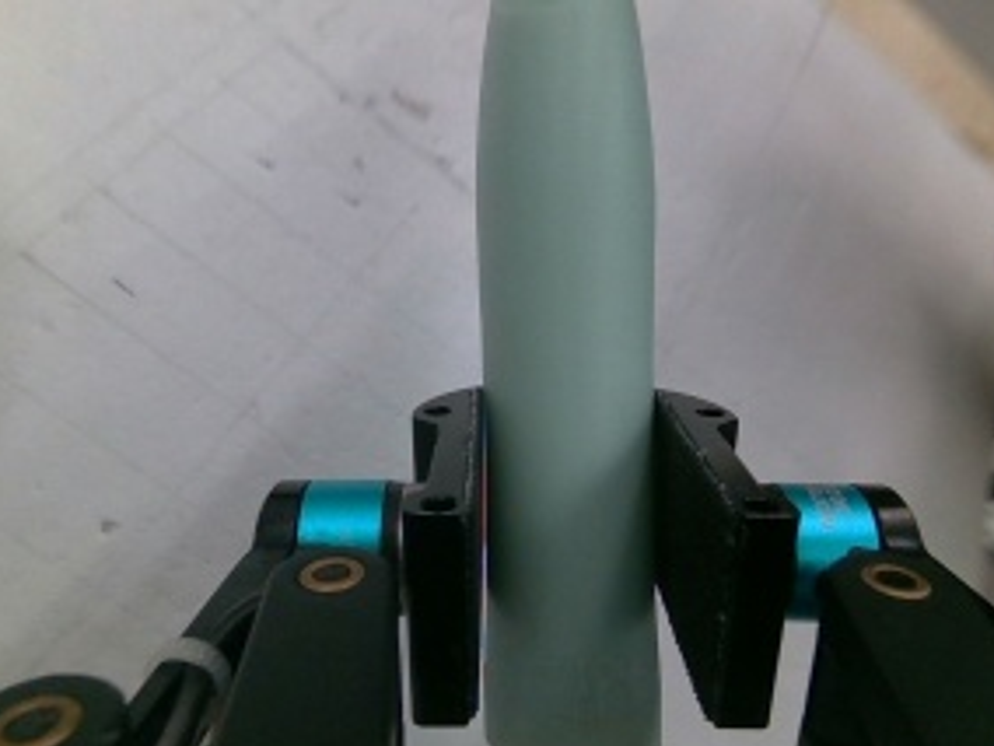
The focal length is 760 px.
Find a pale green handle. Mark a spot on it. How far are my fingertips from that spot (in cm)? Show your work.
Where the fingertips would meet: at (558, 470), depth ~ 11.4 cm
Pale green handle: at (561, 124), depth ~ 8.7 cm
Ahead = object depth - fingertip depth = 8.7 - 11.4 = -2.7 cm
Right of the fingertips ~ -0.2 cm
Down from the fingertips ~ -4.1 cm
Distance = sqrt(ahead**2 + right**2 + down**2) = sqrt((-2.7)**2 + (-0.2)**2 + (-4.1)**2) = 4.9 cm
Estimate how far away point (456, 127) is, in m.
0.191
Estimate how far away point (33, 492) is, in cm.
12.5
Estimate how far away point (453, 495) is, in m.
0.077
